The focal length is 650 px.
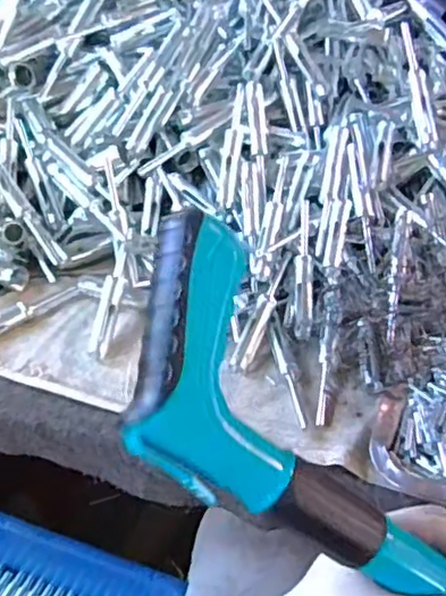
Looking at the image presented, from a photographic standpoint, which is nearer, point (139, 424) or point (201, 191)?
point (139, 424)

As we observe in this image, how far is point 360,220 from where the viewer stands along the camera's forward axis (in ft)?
2.011

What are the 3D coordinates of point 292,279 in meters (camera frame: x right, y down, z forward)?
(0.066, -0.016, 0.618)

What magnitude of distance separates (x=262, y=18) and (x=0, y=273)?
36.9 centimetres

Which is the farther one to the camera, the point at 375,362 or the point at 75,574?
the point at 75,574

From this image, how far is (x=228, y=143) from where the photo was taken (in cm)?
66.8

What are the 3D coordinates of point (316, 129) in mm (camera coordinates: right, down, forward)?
(99, -174, 697)

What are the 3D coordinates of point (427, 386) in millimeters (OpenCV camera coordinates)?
(168, 73, 517)

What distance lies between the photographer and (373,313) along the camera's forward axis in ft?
1.850

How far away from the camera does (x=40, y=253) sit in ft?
2.182

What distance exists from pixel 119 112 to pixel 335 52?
0.773 ft

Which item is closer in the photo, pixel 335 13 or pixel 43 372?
pixel 43 372

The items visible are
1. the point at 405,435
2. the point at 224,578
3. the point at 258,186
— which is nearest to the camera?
the point at 405,435

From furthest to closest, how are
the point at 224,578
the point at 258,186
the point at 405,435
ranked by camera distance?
the point at 258,186, the point at 224,578, the point at 405,435

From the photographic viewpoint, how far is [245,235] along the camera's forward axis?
63.9cm

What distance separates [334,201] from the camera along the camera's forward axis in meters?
0.628

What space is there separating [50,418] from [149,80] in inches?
14.27

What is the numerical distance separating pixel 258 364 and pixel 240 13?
39.1 cm

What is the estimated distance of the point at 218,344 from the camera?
0.300 m

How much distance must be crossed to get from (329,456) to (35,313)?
306mm

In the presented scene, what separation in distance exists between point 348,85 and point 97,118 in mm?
266

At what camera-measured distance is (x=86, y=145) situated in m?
0.711

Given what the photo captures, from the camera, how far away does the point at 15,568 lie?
2.394 ft
